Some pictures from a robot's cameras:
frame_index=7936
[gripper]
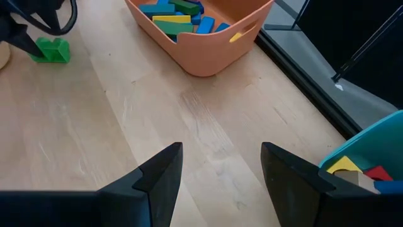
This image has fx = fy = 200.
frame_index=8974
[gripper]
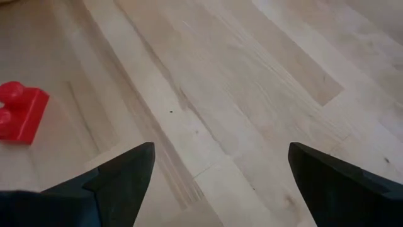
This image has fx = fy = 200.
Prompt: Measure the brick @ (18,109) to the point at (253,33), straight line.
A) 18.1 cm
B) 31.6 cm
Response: B)

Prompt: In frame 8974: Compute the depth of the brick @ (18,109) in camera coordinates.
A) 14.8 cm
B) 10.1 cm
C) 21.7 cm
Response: C)

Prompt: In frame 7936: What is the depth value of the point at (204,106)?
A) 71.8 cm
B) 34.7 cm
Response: B)

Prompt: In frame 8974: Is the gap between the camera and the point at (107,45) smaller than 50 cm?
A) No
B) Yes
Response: B)

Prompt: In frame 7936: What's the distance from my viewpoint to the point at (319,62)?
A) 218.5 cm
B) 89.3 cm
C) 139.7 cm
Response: C)

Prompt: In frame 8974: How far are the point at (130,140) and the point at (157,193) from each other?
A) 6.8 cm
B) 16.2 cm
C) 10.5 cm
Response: A)

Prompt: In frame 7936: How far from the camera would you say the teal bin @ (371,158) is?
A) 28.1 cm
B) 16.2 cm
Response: A)

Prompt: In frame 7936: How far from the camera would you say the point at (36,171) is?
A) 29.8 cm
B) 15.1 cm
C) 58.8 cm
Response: A)

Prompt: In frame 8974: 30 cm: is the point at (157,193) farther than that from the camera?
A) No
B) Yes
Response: A)

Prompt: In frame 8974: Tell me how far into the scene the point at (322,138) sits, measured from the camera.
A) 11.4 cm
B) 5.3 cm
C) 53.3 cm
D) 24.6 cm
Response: D)

